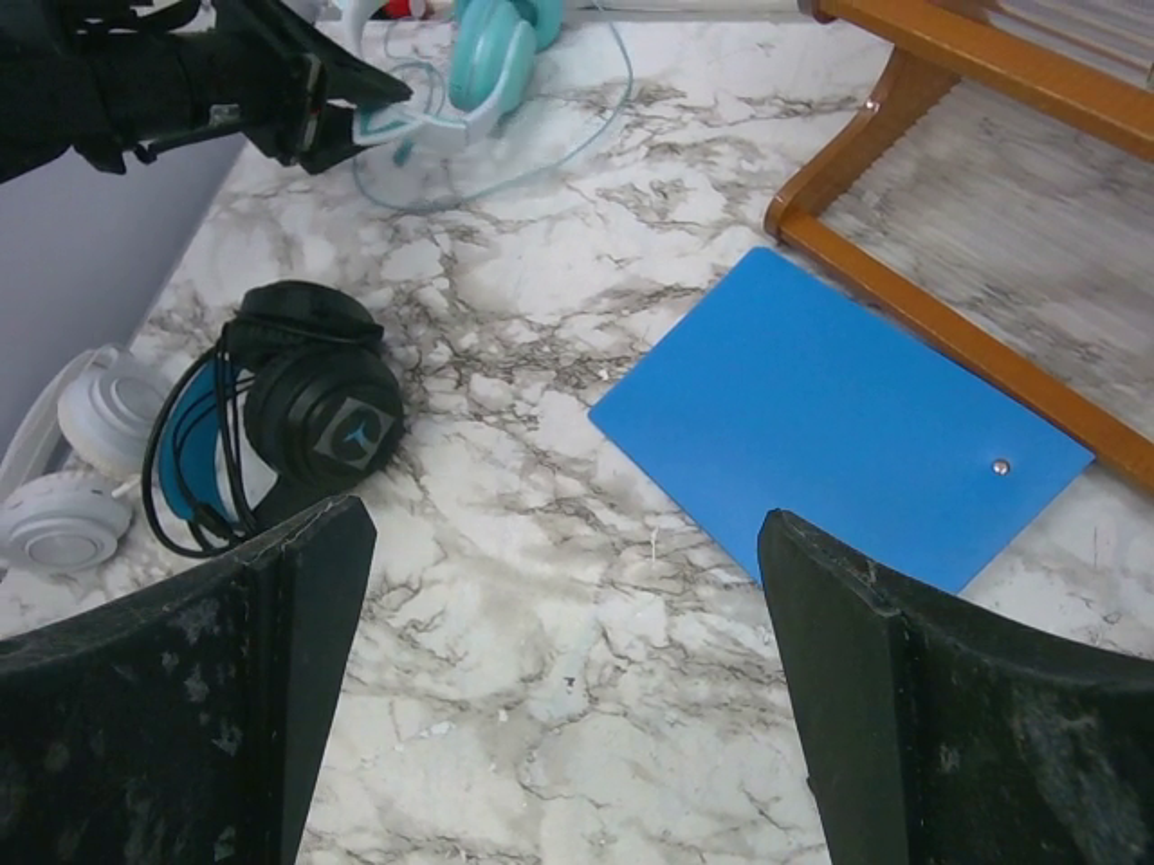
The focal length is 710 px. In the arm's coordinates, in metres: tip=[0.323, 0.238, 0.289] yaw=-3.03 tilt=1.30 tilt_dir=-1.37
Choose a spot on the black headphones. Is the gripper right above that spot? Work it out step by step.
Black headphones: pixel (298, 350)
Going straight down, the gripper lands at: (737, 664)
Offset right in the picture ≈ -0.240 m
Offset up in the picture ≈ 0.190 m
Picture right, in the arm's axes = (cos(yaw), sin(yaw)) = (cos(-3.03), sin(-3.03)) = (-0.994, -0.111)
Picture up, in the arm's axes = (-sin(yaw), cos(yaw)) = (0.111, -0.994)
Move = offset right · picture right + offset up · picture up = -0.240 · (-0.994, -0.111) + 0.190 · (0.111, -0.994) = (0.260, -0.162) m
Goal = tip + move = (0.323, 0.238) + (0.260, -0.162) = (0.583, 0.076) m
Distance to move = √(0.260² + (-0.162)²) = 0.306 m
Lined up (within 0.02 m)? 0.306 ≥ 0.02, so no
